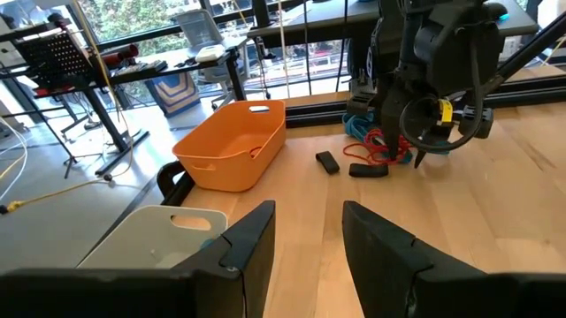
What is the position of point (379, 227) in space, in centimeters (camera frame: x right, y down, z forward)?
(2.7, 1.9, 8.0)

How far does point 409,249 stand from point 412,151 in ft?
1.386

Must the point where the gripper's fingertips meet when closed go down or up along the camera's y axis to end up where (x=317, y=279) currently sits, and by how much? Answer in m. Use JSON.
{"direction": "down", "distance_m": 0.107}

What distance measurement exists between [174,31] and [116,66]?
137.5cm

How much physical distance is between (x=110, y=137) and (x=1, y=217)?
1.185m

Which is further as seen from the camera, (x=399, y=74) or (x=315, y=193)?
(x=315, y=193)

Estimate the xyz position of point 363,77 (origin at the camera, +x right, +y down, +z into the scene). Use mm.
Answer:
(188, -203, 685)

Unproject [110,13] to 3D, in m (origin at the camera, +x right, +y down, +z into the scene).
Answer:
(-2.024, -1.709, 3.266)

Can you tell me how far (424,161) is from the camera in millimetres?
428

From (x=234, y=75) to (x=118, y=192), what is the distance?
1.300m

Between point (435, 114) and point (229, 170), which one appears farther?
point (229, 170)

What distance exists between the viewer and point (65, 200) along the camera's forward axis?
2.284 metres

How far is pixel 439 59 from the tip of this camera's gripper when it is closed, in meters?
0.235

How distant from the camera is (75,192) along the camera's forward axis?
7.795 ft

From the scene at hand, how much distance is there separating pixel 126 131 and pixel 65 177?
68.1 centimetres

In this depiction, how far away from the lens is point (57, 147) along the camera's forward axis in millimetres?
3283

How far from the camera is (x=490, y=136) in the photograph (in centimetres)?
44.3

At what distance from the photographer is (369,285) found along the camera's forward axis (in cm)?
8.1

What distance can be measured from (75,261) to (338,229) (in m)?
1.915

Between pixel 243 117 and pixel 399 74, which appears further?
pixel 243 117

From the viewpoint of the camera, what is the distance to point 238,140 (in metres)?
0.605

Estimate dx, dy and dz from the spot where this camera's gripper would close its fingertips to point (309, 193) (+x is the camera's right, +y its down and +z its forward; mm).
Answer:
(25, 28, 314)

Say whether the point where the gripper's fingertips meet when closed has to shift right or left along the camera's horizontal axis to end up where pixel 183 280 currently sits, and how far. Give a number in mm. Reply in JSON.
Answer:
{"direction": "left", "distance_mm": 22}

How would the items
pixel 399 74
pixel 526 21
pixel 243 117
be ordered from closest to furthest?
pixel 399 74 → pixel 243 117 → pixel 526 21

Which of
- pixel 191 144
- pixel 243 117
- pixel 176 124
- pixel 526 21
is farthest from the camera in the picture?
pixel 176 124

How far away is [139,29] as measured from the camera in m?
3.312

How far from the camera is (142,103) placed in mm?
3629
